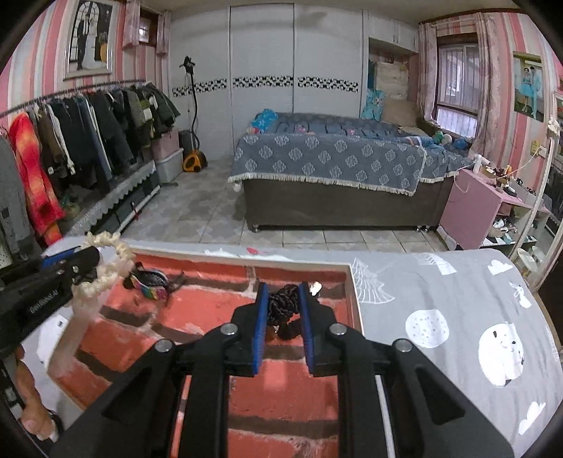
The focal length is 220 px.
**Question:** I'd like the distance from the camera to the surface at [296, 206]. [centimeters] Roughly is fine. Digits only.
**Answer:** 150

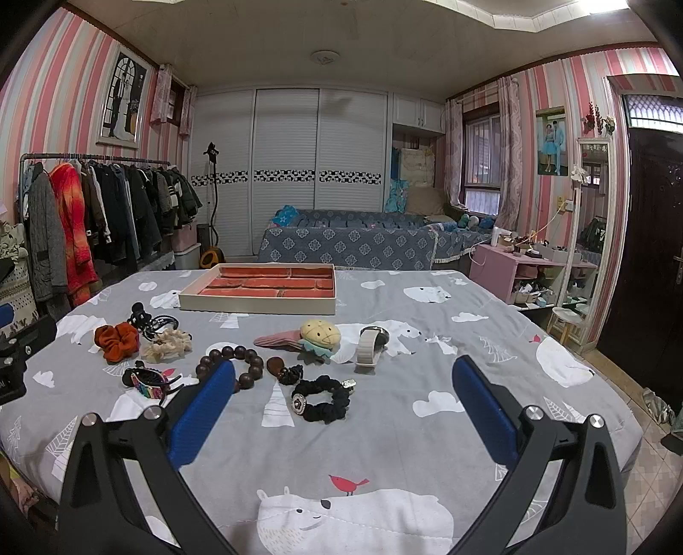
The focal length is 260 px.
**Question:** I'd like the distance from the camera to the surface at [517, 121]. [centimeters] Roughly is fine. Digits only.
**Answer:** 191

